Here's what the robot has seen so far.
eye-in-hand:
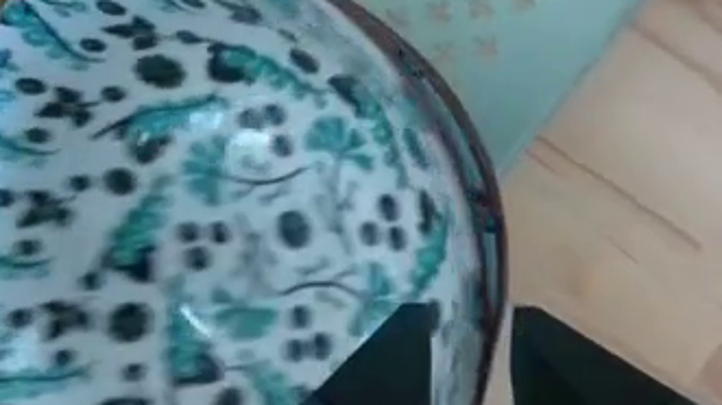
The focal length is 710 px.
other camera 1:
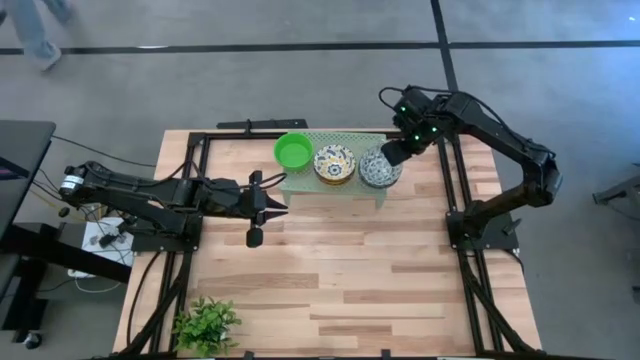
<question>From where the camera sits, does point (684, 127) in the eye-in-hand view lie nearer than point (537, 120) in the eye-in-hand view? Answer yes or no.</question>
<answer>No</answer>
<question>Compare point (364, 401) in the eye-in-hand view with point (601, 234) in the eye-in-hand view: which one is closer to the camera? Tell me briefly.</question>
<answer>Closer: point (364, 401) in the eye-in-hand view</answer>
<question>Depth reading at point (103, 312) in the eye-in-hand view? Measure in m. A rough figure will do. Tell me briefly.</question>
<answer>Roughly 0.16m from the viewpoint.</answer>
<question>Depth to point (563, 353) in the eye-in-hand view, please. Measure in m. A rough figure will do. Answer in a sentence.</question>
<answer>I'd say 0.09m.</answer>
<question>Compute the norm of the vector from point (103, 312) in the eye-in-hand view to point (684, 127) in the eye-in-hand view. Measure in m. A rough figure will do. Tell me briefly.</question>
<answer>Around 0.25m.</answer>
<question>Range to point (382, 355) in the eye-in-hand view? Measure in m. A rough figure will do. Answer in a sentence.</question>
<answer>I'd say 0.09m.</answer>
